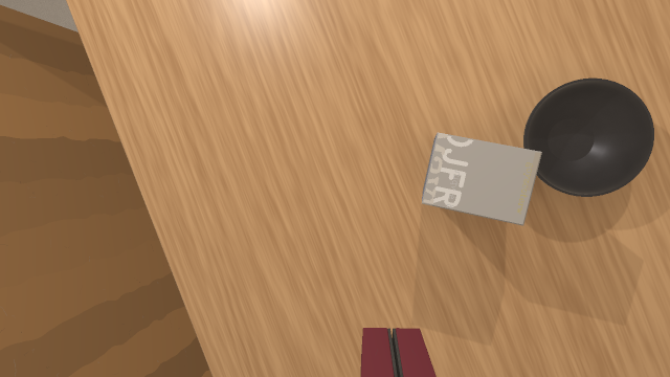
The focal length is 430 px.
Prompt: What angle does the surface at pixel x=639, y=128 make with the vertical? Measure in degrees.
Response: 18

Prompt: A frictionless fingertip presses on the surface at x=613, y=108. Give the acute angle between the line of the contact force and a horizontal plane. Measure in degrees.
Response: 36

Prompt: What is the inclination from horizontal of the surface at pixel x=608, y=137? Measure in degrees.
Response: 41

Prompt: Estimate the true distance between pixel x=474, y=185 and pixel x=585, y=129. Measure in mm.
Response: 152

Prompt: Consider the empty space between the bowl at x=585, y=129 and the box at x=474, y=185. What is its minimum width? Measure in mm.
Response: 6

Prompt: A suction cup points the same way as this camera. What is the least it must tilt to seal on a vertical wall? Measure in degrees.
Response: 77

